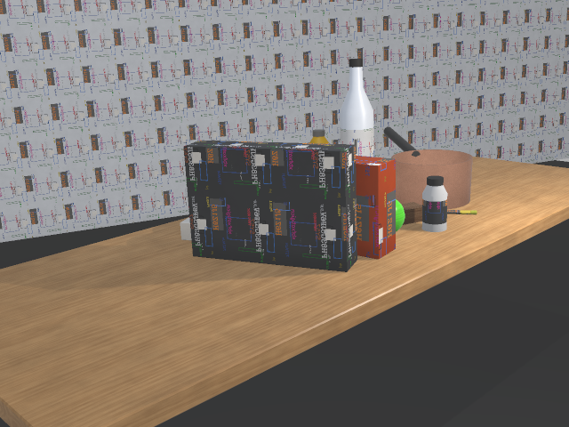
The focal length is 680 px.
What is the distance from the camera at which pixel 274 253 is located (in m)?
1.13

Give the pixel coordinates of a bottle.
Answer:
(435, 205)

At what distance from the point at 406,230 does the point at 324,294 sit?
0.34 meters

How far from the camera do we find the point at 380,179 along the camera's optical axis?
1.10 m

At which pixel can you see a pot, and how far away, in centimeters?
(417, 174), 139.2 centimeters

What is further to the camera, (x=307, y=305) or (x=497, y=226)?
(x=497, y=226)

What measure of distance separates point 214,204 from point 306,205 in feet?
0.54

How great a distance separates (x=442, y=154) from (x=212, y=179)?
0.62 metres

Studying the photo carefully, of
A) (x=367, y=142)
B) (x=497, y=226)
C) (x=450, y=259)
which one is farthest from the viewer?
(x=367, y=142)

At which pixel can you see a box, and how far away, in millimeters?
(273,203), 1101 millimeters

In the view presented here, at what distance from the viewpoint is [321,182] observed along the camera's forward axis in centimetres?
105.9

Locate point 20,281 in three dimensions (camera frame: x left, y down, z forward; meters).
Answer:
(0.430, 0.111, 1.109)

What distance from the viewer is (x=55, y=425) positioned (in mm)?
701

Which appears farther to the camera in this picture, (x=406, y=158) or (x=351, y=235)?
(x=406, y=158)

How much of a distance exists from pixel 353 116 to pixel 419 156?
0.18m

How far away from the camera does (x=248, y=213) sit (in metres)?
1.12

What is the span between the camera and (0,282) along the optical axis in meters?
1.11

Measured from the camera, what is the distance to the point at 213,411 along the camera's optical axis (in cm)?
224.8

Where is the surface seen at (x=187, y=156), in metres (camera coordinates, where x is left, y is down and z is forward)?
(0.163, -0.096, 1.139)

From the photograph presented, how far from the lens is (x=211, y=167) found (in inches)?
44.39
